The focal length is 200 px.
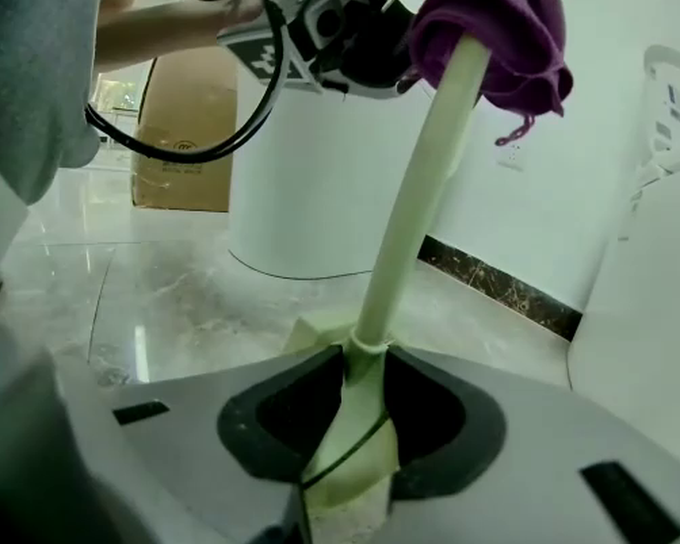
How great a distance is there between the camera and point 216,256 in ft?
1.203

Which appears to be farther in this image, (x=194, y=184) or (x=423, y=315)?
(x=194, y=184)

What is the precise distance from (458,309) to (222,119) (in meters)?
0.835

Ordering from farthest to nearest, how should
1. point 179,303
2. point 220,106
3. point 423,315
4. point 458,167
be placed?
point 458,167
point 220,106
point 423,315
point 179,303

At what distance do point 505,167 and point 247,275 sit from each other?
2.414 ft

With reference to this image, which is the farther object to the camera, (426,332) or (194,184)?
(194,184)

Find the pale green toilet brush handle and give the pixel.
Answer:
(417,180)

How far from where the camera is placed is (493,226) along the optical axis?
509 mm

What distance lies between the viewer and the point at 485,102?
0.430 m

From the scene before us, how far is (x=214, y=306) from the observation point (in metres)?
0.255

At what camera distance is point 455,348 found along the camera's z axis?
0.990ft

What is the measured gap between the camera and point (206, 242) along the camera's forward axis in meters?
0.402

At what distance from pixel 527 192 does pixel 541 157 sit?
0.117m

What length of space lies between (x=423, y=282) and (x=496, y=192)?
1.190 ft

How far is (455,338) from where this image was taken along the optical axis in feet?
1.071

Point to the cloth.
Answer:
(508,3)

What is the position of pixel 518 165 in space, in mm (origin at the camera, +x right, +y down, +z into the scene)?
(522, -302, 420)

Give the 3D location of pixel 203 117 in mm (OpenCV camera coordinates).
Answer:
(-417, -440, 447)

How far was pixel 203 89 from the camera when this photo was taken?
1.318 ft
